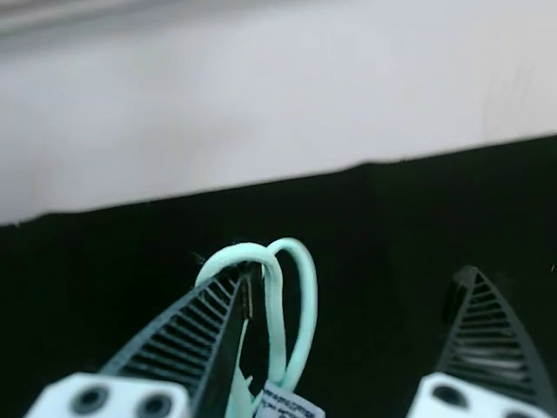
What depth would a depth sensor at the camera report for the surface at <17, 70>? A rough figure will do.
0.38 metres.
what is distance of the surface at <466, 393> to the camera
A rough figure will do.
0.07 metres.
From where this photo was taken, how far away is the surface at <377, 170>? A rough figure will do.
0.47 metres.
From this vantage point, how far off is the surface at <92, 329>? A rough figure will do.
0.42 metres.
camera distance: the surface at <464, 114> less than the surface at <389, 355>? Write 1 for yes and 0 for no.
0
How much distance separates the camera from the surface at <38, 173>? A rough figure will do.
0.48 metres.
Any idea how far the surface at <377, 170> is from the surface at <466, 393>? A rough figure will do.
0.42 metres.
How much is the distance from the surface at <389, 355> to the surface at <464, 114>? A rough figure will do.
0.28 metres.
